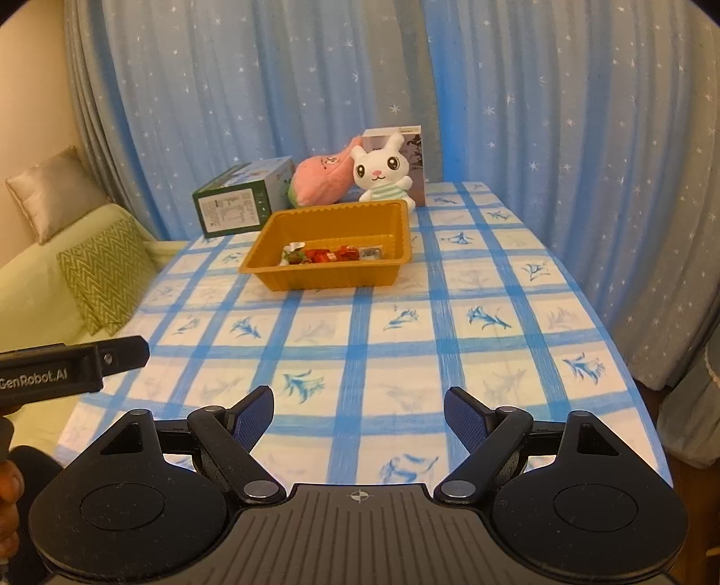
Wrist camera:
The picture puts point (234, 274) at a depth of sixty-four centimetres.
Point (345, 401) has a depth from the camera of thirty-seven centimetres.
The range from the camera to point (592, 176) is seventy-five centimetres.
